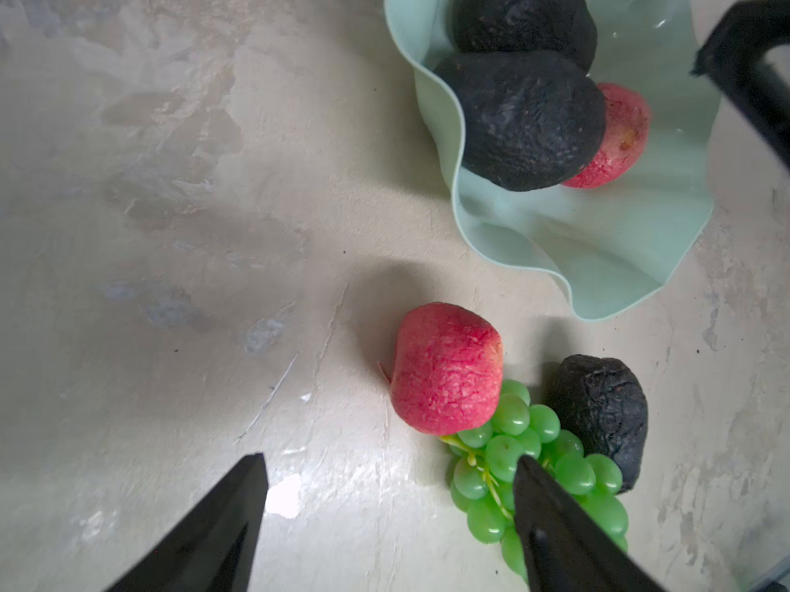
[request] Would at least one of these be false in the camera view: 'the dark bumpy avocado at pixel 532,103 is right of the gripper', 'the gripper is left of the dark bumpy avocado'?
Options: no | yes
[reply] no
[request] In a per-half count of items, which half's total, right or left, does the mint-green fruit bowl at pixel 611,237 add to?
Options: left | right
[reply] right
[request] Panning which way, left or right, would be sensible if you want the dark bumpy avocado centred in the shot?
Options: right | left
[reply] right
